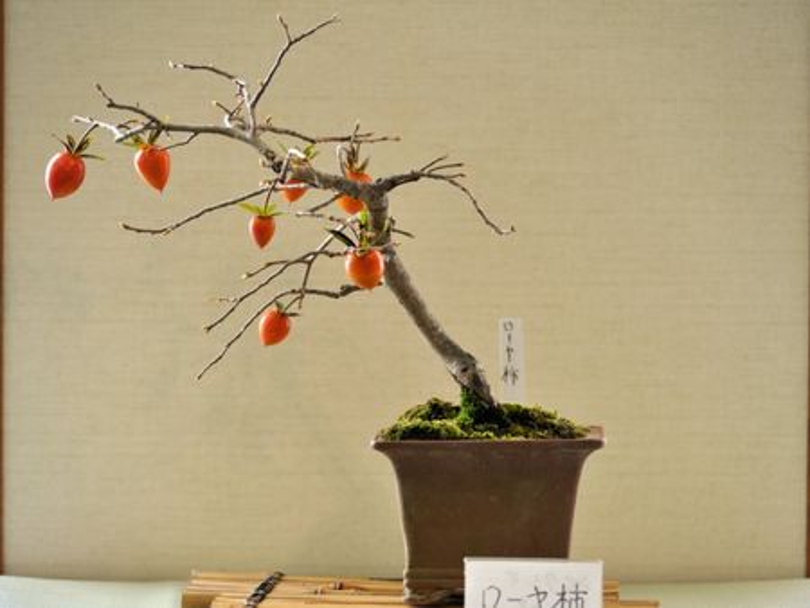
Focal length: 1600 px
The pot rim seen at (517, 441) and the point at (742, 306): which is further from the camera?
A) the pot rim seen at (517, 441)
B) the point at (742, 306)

B) the point at (742, 306)

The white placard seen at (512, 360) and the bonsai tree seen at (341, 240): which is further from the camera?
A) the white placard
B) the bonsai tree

A) the white placard

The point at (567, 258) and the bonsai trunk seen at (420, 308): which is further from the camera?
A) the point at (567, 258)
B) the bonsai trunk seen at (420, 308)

A) the point at (567, 258)

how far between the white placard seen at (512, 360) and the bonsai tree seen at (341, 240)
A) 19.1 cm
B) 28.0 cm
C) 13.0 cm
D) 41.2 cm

A) 19.1 cm

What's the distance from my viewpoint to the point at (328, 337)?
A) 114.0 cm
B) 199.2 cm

A) 114.0 cm

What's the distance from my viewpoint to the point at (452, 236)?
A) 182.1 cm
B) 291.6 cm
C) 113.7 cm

C) 113.7 cm

